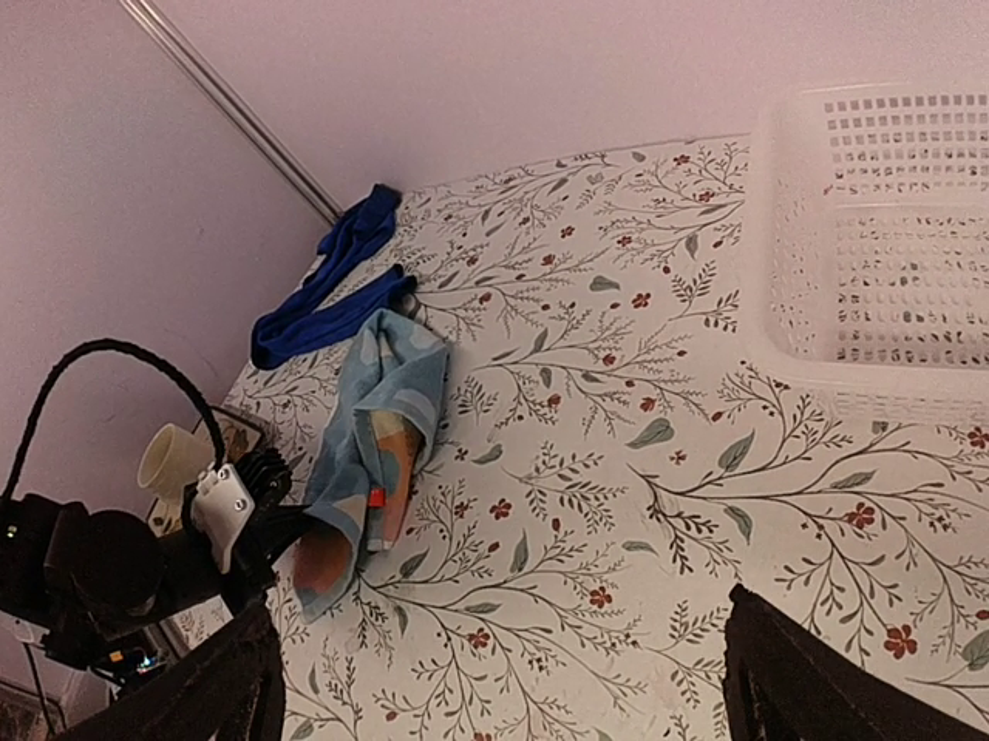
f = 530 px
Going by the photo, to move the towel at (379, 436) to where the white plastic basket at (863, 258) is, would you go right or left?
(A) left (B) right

B

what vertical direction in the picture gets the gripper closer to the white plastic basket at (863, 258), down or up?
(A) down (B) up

B

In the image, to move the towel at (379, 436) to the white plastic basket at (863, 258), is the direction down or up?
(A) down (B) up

B

